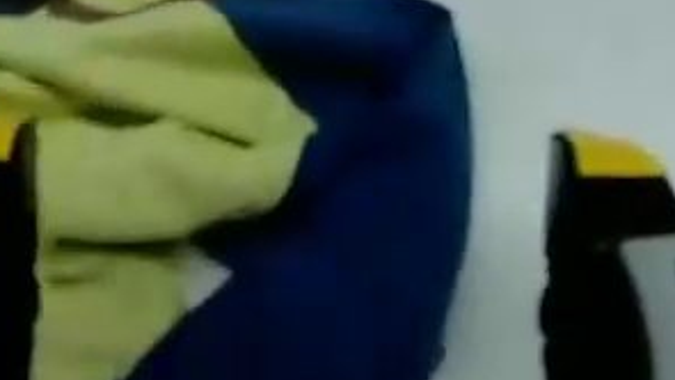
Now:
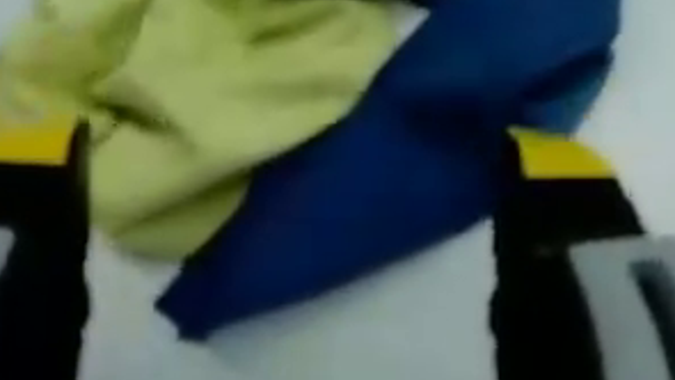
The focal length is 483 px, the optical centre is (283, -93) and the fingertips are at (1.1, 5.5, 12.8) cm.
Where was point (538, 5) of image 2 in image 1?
[353, 284]
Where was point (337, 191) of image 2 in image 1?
out of view
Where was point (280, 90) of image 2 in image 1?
[63, 349]
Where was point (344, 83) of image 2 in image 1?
[120, 355]
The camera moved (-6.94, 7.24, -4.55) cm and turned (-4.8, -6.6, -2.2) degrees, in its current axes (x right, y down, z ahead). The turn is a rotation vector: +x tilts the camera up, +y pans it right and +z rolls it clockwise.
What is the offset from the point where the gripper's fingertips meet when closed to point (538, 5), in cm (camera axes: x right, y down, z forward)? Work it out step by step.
Same point in image 1: (353, 284)
Lens distortion: too large to triangulate
Estimated depth ≈ 15.4 cm
Right of the camera ≈ 9.2 cm
Down from the camera ≈ 3.6 cm
From the fingertips = (right, down, depth) - fingertips = (9.2, 3.6, 15.4) - (1.1, 5.5, 12.8) = (8.1, -1.9, 2.6) cm
Between the fingers? no
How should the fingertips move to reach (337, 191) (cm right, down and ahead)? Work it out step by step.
Same point in image 1: out of view, so can't triangulate
Estimated depth ≈ 13.8 cm
Right of the camera ≈ 1.8 cm
Down from the camera ≈ 9.3 cm
From the fingertips = (right, down, depth) - fingertips = (1.8, 9.3, 13.8) - (1.1, 5.5, 12.8) = (0.7, 3.8, 1.0) cm
Between the fingers? no
